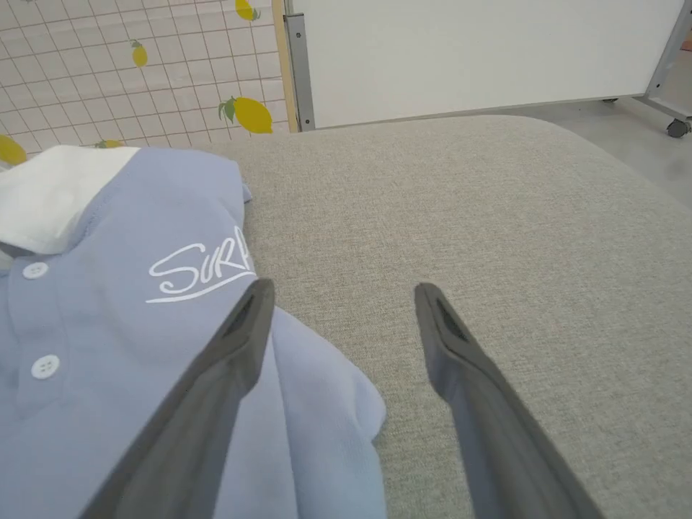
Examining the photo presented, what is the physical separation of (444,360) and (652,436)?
0.15 meters

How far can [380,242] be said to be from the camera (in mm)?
236

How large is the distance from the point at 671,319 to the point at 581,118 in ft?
4.17

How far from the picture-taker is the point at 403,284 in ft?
0.69

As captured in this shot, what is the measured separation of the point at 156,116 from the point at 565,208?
33.07 inches

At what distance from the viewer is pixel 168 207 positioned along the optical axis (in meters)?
0.20

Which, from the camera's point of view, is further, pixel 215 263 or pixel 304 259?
pixel 304 259

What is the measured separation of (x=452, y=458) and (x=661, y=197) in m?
0.29

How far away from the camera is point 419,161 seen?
0.32 m

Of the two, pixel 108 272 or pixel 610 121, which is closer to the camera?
pixel 108 272

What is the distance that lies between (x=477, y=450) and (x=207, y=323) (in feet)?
0.41

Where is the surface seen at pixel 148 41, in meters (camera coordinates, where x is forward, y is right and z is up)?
(0.689, -0.397, 0.441)

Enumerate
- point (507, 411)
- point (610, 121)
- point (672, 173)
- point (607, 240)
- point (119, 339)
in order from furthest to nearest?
point (610, 121)
point (672, 173)
point (607, 240)
point (119, 339)
point (507, 411)

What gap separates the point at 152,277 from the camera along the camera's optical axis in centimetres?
17.3

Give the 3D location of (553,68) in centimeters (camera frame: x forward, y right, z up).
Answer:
(107.7, 62.9, 57.8)

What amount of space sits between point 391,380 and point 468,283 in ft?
0.26

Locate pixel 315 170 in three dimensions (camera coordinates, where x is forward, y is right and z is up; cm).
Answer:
(30.8, -2.6, 7.7)

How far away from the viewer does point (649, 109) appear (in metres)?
1.23

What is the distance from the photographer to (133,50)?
69.4cm

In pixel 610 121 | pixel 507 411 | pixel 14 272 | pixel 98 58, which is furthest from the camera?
pixel 610 121

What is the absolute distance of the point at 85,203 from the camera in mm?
194

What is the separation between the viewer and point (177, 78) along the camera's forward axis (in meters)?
0.74

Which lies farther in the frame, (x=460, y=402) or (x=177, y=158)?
(x=177, y=158)
